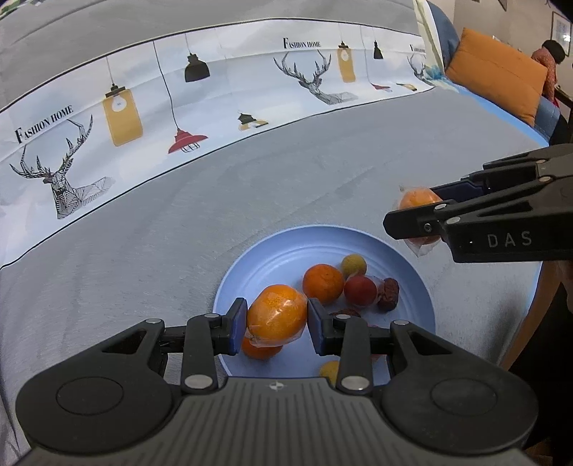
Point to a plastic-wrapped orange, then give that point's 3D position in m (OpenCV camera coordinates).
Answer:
(276, 315), at (-0.001, 0.040, 0.138)

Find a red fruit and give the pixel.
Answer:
(360,289)

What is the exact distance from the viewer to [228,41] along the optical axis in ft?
1.466

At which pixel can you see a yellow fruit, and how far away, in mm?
(354, 265), 250 mm

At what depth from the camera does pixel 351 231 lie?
10.78 inches

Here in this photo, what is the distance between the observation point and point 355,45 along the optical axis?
2.051 feet

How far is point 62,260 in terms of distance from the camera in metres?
0.277

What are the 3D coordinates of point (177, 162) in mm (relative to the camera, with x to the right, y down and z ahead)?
(-174, -131, 418)

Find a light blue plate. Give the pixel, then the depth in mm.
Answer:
[251, 265], 259 mm

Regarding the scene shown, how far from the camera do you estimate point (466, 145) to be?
0.474 meters

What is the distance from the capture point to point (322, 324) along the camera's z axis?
4.16 inches

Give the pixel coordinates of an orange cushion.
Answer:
(497, 74)

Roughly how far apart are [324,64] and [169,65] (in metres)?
0.416

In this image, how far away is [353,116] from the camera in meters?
0.534

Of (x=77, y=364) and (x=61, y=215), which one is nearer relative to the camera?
(x=77, y=364)

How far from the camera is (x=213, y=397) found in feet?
0.178

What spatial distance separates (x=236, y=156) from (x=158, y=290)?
0.256 meters

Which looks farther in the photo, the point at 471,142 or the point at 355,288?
the point at 471,142

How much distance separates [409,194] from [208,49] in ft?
1.666

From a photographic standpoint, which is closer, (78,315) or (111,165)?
(78,315)

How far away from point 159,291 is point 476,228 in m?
0.274

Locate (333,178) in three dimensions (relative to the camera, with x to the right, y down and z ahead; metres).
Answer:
(0.079, -0.089, 0.378)
